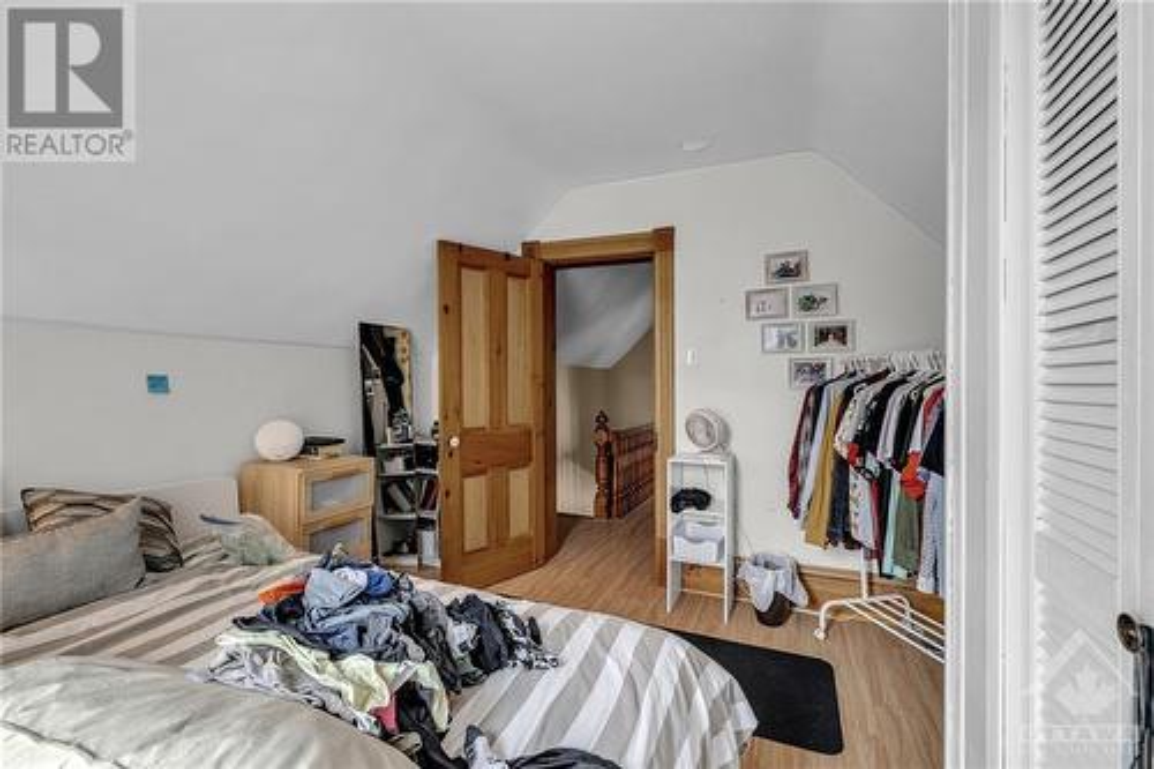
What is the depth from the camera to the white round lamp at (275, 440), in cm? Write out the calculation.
Edge pixels: (253, 440), (304, 440)
Physical span across the line of sight: about 28.0 cm
Span in the image = 304 - 253 = 51 px
Focal length: about 500 px
Distance from the camera = focal length * physical span / span in the image = 500 * 28.0 / 51 = 274.5 cm
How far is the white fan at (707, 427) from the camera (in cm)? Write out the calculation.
Edge pixels: (684, 430), (729, 430)
Physical span across the line of sight: about 26.8 cm
Span in the image = 729 - 684 = 45 px
Distance from the camera = focal length * physical span / span in the image = 500 * 26.8 / 45 = 297.8 cm
